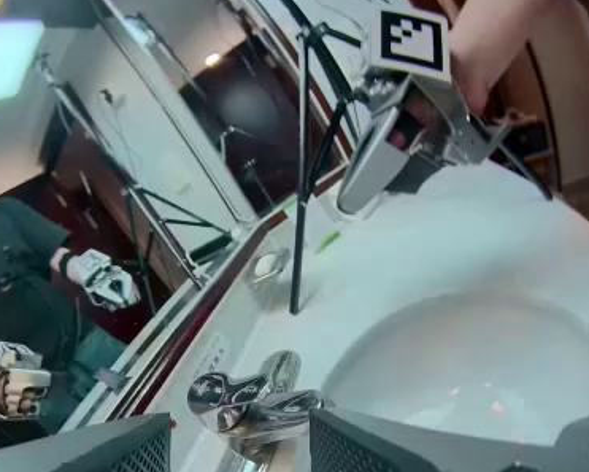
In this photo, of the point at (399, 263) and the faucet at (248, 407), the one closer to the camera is the faucet at (248, 407).
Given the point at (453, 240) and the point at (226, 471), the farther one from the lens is the point at (453, 240).
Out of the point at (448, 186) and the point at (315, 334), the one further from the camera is the point at (448, 186).
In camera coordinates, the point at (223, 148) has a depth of 859 mm.
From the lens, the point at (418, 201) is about 617 mm away.
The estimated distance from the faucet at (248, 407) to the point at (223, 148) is 862 mm.
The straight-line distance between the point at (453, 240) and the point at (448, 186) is 272 mm.
